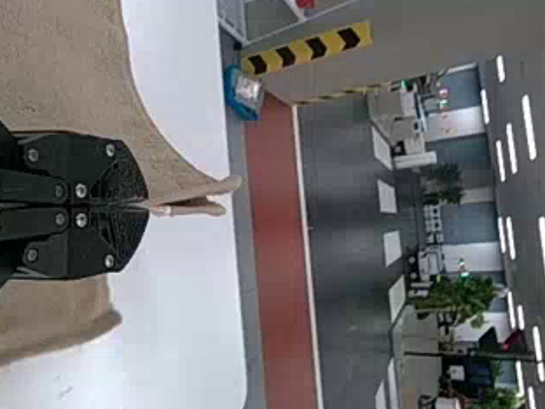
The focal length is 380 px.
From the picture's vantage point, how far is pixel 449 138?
35.817ft

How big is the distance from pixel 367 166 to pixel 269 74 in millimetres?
3081

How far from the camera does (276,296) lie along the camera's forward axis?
2572mm

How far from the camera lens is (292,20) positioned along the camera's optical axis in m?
2.182

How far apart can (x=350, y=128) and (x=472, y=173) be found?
25.438 ft

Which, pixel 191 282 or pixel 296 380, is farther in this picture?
pixel 296 380

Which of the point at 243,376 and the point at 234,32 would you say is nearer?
the point at 243,376

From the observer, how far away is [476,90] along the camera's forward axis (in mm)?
10564

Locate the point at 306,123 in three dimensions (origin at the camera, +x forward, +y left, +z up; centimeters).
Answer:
(335.1, -30.1, 71.8)

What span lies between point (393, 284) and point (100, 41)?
5.958m

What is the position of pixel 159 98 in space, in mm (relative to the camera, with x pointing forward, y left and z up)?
(415, 124, 116)

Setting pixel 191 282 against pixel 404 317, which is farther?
pixel 404 317

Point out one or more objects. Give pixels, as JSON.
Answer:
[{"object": "brown towel", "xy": [42, 62]}]

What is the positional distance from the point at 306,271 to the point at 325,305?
0.449 metres

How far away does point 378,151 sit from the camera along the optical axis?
19.535ft

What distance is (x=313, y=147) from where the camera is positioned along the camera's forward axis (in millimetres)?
3415

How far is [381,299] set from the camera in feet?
16.454

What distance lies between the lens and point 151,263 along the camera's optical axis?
384mm
